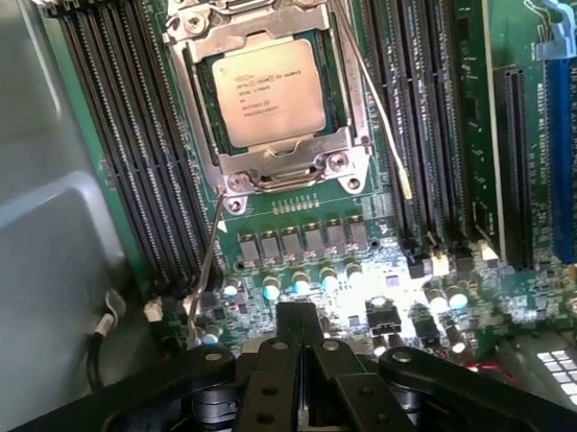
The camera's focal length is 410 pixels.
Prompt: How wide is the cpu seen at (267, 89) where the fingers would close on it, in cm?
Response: Approximately 4.3 centimeters.

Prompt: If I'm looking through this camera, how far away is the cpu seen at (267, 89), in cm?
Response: Looks like 17.0 centimeters.

